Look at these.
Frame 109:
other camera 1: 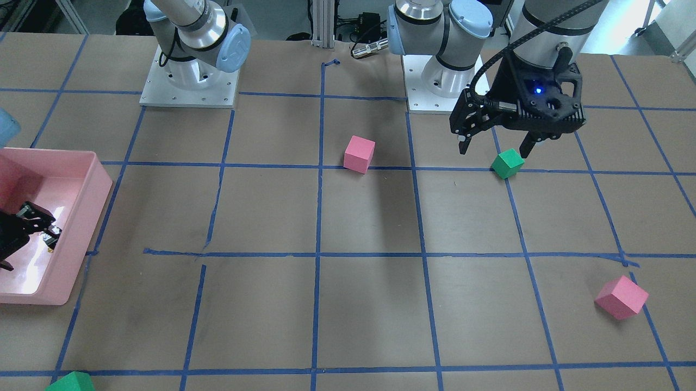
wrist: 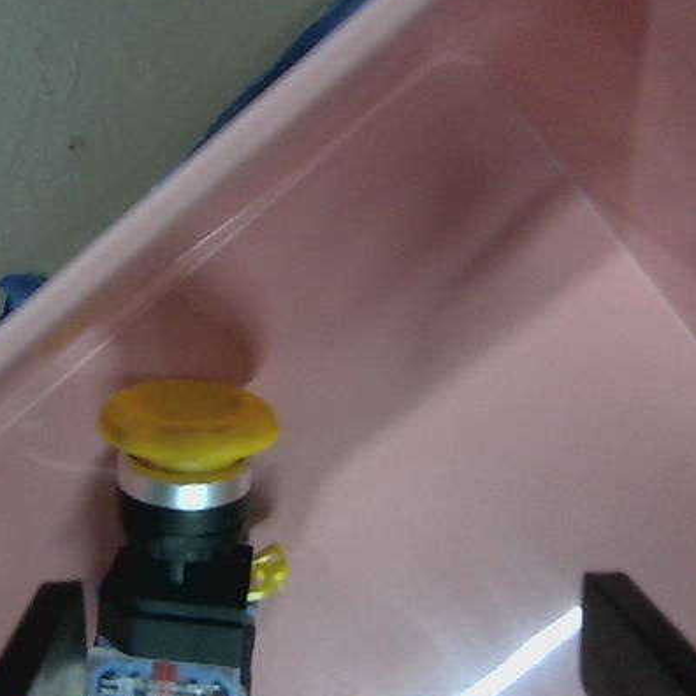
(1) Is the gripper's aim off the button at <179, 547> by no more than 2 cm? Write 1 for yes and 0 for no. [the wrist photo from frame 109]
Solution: 0
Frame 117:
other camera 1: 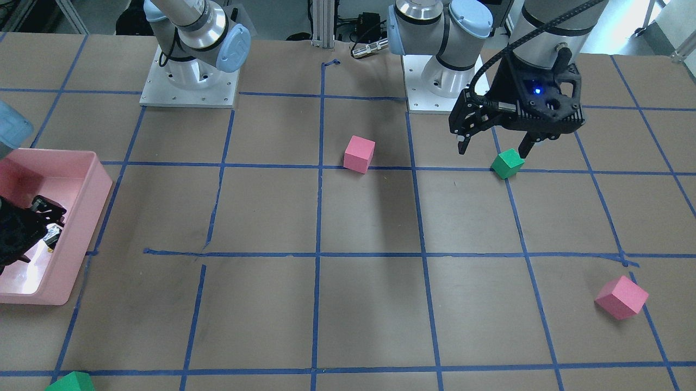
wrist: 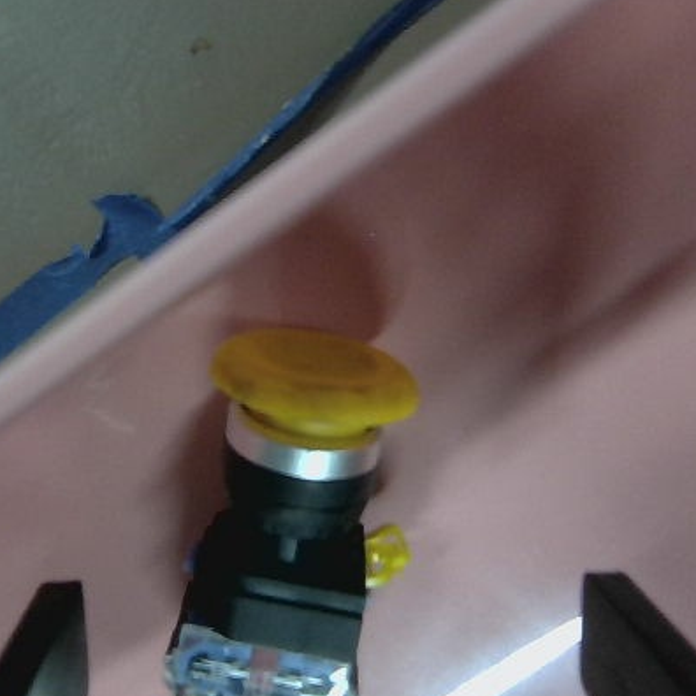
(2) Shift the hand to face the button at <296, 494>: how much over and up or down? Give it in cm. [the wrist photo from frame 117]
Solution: left by 0.7 cm / up by 2.5 cm
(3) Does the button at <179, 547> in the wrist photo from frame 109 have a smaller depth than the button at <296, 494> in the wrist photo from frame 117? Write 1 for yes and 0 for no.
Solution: 0
